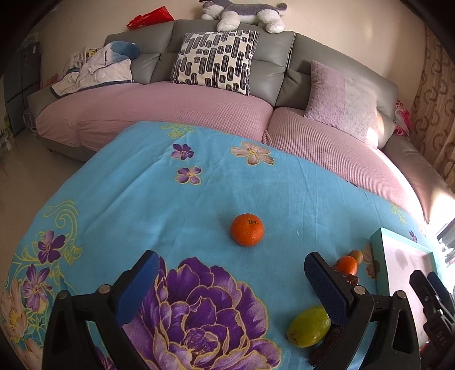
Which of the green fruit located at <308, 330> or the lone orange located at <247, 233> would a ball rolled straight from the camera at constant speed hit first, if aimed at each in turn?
the green fruit
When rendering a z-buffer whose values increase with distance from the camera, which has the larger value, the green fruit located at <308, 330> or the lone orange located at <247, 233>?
the lone orange
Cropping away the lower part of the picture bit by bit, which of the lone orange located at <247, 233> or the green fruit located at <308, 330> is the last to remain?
the lone orange
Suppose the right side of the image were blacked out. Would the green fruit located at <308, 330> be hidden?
yes
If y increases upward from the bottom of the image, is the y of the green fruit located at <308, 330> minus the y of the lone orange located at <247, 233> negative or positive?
negative
